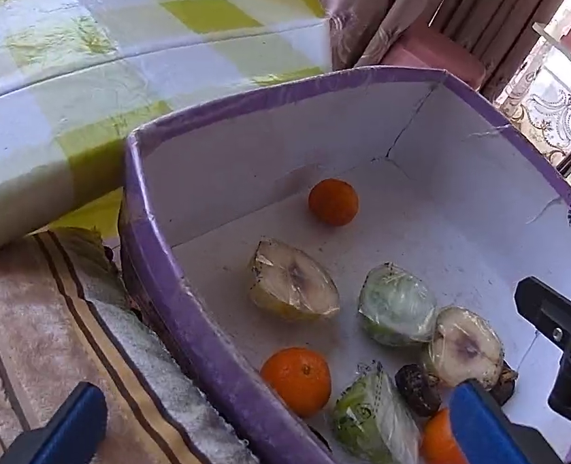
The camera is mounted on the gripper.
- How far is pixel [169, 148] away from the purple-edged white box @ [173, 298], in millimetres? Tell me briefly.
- Straight-line distance, pixel [169, 148] to the purple-edged white box @ [173, 298]: 80 millimetres.
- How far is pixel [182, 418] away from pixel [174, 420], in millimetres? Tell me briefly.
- Straight-line distance, pixel [182, 418] to pixel [174, 420]: 3 millimetres.
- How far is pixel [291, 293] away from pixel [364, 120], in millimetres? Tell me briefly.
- Straight-line distance, pixel [291, 293] to pixel [364, 120]: 161 millimetres.
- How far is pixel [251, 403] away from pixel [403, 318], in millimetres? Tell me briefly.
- Straight-line distance, pixel [251, 403] to pixel [403, 318]: 168 millimetres.
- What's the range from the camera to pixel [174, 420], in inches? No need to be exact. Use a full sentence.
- From where the picture was taken, pixel [174, 420] is about 5 inches away.
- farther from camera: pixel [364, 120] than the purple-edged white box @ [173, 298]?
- Yes
